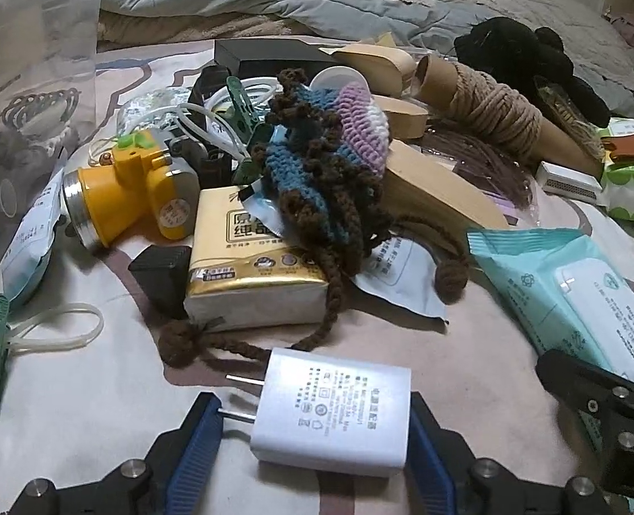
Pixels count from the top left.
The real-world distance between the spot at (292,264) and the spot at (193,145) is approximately 9 centimeters.
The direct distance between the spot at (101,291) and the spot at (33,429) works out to 8 centimeters.
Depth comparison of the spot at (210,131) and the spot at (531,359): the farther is the spot at (210,131).
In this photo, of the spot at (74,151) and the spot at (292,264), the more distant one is the spot at (74,151).
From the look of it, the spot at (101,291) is 15 centimeters from the camera.
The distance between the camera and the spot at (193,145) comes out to 17 centimeters.
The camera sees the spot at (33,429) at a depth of 9 centimeters.
